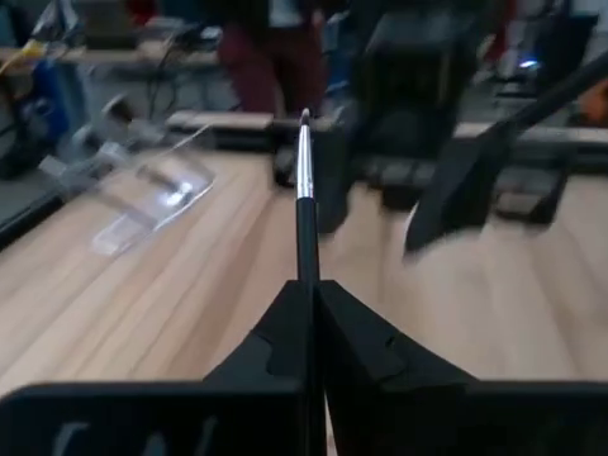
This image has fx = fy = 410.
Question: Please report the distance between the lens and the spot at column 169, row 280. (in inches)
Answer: About 14.7 inches

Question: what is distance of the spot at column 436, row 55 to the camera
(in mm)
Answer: About 238 millimeters

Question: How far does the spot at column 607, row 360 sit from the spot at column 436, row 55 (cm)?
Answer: About 24.1 centimeters

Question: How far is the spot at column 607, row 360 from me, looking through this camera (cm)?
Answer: About 29.7 centimeters

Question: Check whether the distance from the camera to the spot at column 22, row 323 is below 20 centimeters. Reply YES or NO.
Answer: NO

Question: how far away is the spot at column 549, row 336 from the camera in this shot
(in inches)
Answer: About 12.4 inches

